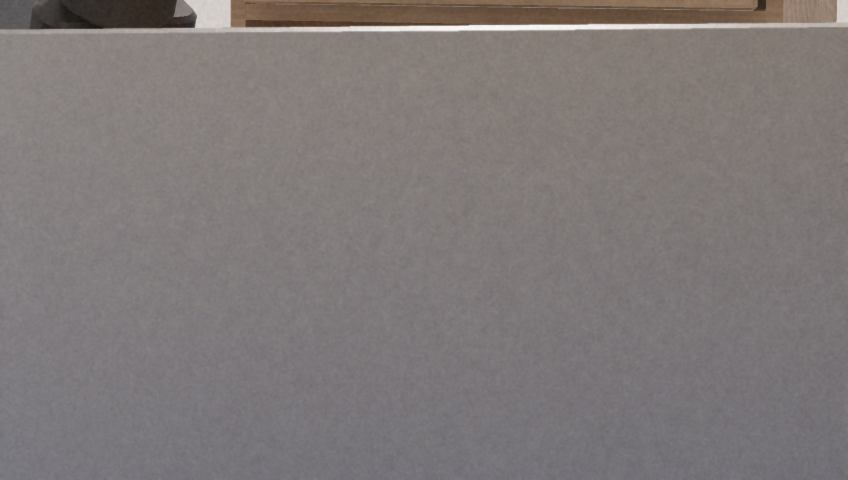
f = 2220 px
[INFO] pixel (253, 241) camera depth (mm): 578
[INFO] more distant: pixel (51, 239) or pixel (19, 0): pixel (19, 0)
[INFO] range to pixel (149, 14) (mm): 1330
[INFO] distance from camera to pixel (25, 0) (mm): 2775
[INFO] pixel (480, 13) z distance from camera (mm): 1153
